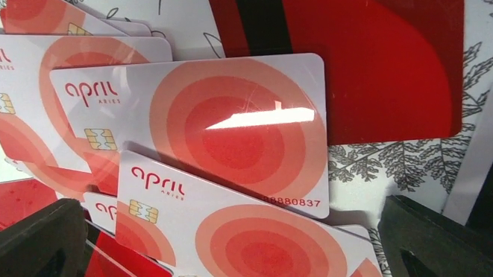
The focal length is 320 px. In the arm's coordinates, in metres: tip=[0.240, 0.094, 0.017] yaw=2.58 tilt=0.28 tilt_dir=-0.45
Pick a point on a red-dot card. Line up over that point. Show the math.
Red-dot card: at (224, 117)
Going straight down, the gripper lands at: (243, 193)
Error right in the picture: about -0.006 m
Error up in the picture: about 0.027 m
Picture right, in the arm's axes = (cos(yaw), sin(yaw)) = (cos(2.58), sin(2.58)) = (-0.846, 0.533)
Picture up, in the arm's axes = (-sin(yaw), cos(yaw)) = (-0.533, -0.846)
Move = error right * picture right + error up * picture up = -0.006 * (-0.846, 0.533) + 0.027 * (-0.533, -0.846) = (-0.009, -0.026) m
Goal = tip + move = (0.240, 0.094) + (-0.009, -0.026) = (0.231, 0.068) m
Distance to move = sqrt((-0.009)^2 + (-0.026)^2) = 0.028 m
Lined up before moving (within 0.02 m)? 0.028 >= 0.02, so no
